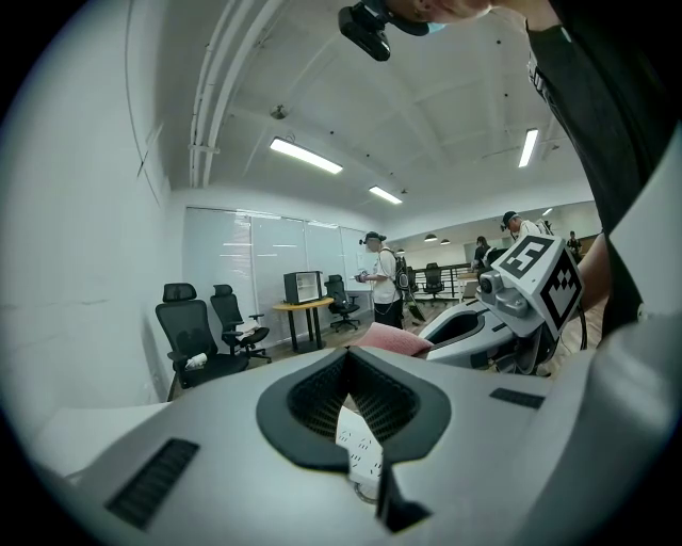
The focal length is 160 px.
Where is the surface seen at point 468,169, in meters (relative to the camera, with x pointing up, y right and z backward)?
(2.933, 3.525, -3.435)

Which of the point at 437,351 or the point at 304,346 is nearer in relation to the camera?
the point at 437,351

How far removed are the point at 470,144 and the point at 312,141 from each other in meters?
3.514

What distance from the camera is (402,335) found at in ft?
0.530

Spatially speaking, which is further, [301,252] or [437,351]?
[301,252]

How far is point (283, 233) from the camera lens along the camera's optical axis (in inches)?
119.17

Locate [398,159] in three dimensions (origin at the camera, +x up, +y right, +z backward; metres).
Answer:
(2.749, 1.308, -3.352)

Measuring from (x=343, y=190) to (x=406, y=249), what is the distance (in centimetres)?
352.5

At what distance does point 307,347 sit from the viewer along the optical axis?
2.553 meters

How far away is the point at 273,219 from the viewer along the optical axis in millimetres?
2883

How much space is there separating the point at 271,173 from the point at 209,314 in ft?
9.293

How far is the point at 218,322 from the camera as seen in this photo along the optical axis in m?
2.074

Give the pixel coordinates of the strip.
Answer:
(358, 444)

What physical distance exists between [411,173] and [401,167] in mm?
447

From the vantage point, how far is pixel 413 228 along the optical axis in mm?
5023

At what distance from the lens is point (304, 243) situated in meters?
3.338

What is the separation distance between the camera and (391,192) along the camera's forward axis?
451.5cm

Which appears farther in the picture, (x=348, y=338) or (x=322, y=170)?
(x=322, y=170)
